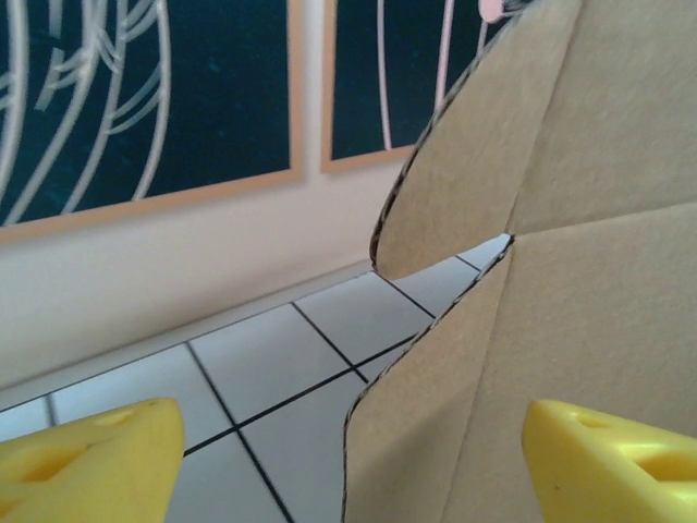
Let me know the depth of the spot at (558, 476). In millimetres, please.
The depth is 81 millimetres.
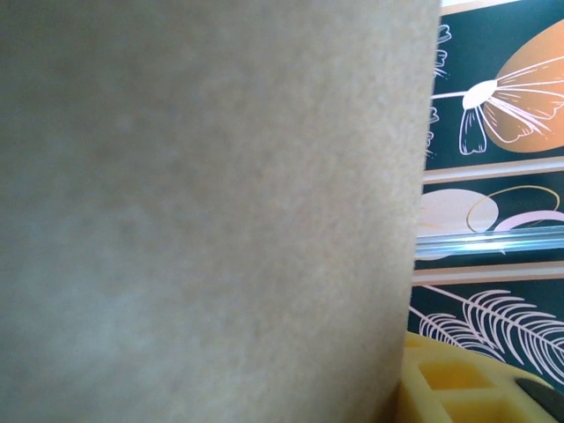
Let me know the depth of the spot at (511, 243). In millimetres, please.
The depth is 845 millimetres.
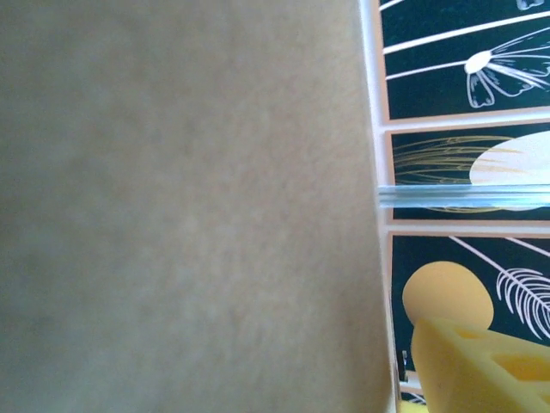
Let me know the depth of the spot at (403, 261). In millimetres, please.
The depth is 818 millimetres.
